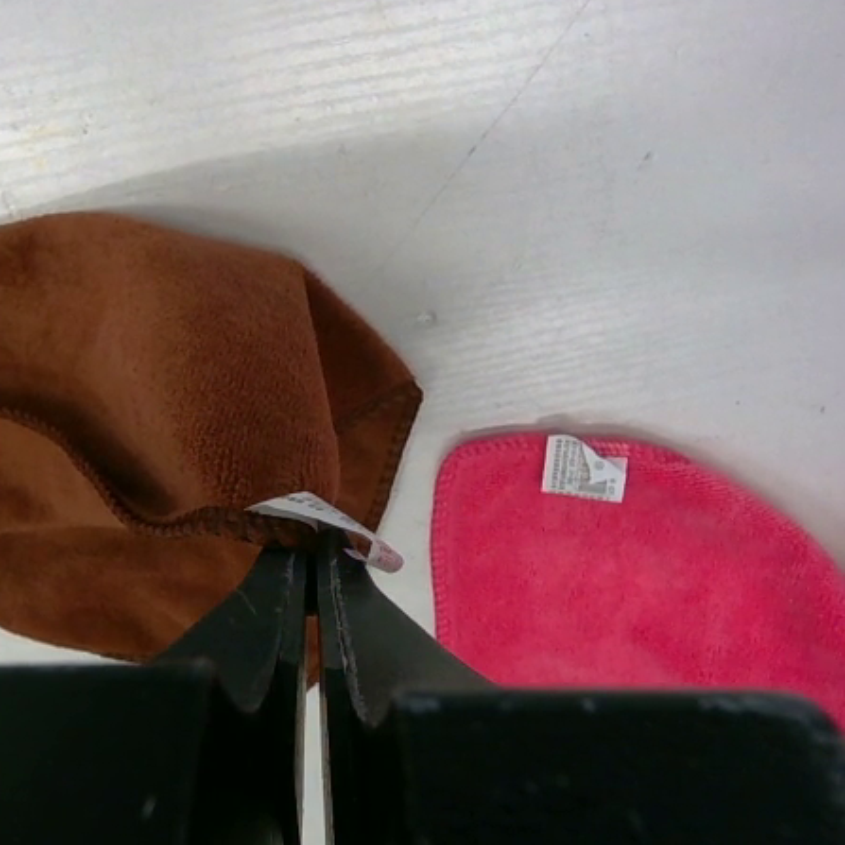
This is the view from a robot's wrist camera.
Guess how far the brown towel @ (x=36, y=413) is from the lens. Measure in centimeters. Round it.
24

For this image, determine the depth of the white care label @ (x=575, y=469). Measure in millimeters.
234

